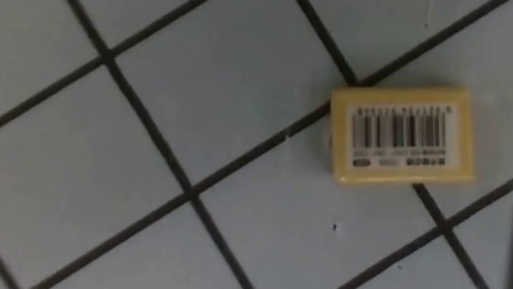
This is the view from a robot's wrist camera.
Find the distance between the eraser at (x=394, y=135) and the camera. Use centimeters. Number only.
19.0

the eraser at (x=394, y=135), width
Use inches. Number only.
0.9

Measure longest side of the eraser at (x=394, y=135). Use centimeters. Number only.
3.4

